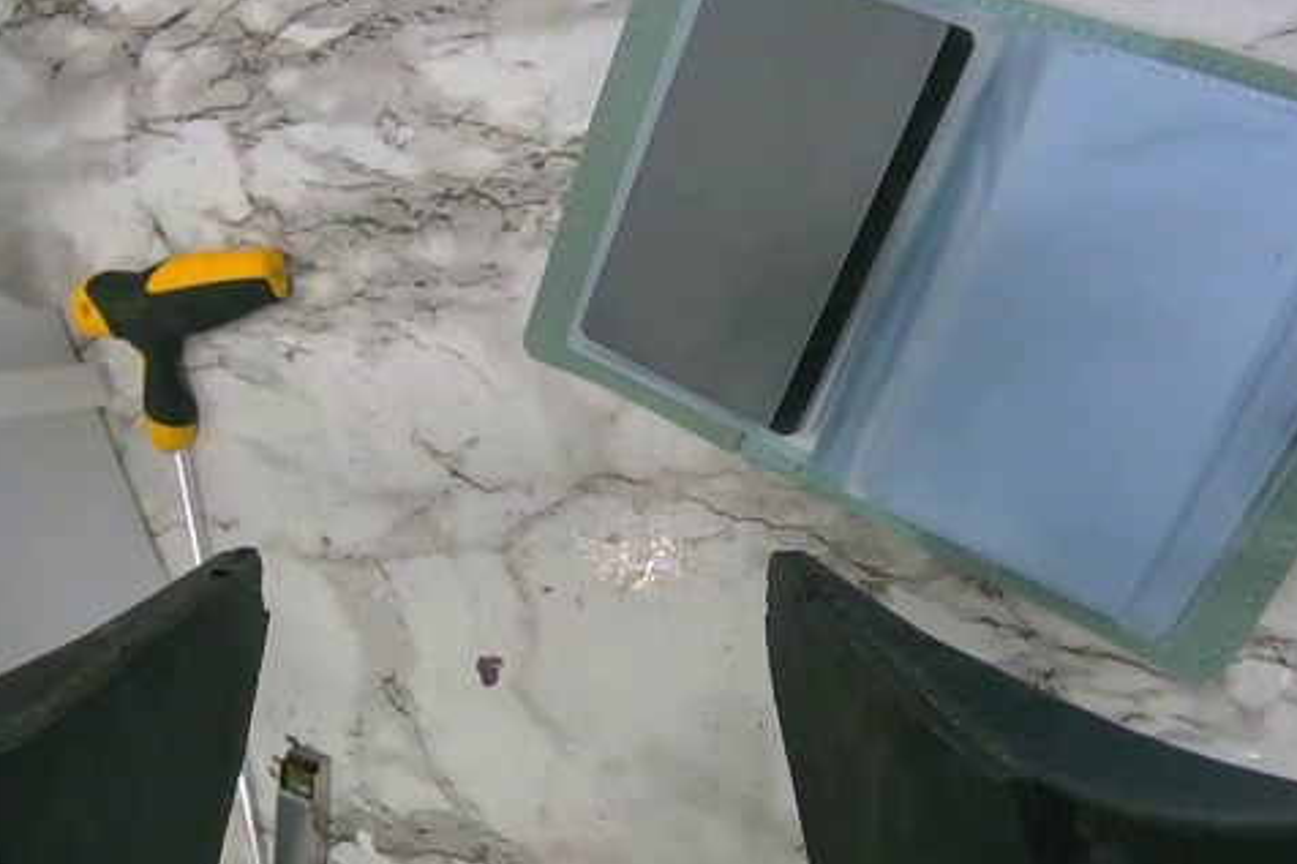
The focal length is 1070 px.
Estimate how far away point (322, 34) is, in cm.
27.8
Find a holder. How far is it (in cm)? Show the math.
Position in the image: (1145, 292)
Opposite edges: (926, 535), (1073, 16)
Apparent size = √((1073 - 926)² + (535 - 16)²) = 539 px
True size ≈ 10.3 cm
Distance = focal length × true size / apparent size = 1070 × 10.3 / 539 = 20.4 cm
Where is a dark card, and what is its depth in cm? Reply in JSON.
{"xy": [764, 183], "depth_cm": 21.8}
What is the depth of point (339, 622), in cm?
30.7
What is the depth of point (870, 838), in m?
0.100
